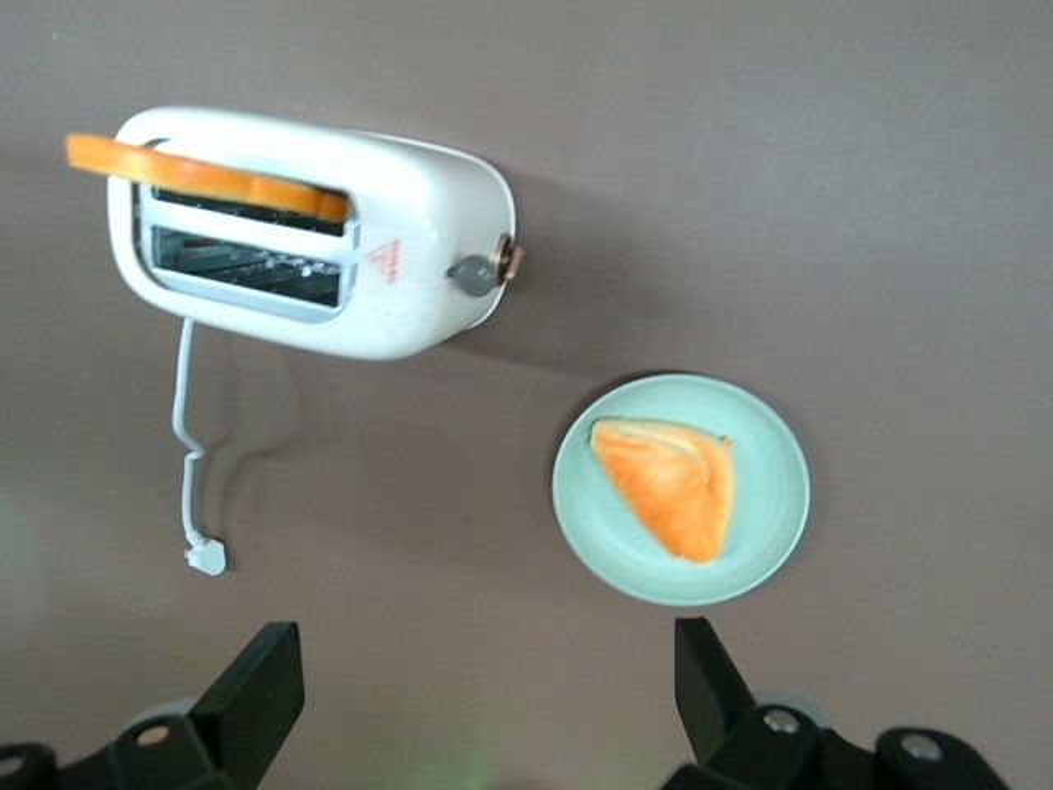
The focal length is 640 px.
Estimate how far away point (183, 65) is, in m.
0.520
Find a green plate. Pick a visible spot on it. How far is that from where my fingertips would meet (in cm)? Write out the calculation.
Where the fingertips would meet: at (494, 614), depth ≈ 15.5 cm
Green plate: at (601, 527), depth ≈ 54.3 cm
Forward = object depth − fingertip depth = 54.3 − 15.5 = 38.8 cm
Right of the fingertips ≈ 6.7 cm
Down from the fingertips ≈ 5.9 cm
Total distance = √(forward² + right² + down²) = √(38.8² + 6.7² + 5.9²) = 39.8 cm
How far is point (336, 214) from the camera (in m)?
0.367
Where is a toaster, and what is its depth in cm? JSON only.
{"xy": [403, 259], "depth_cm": 35.2}
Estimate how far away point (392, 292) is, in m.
0.358
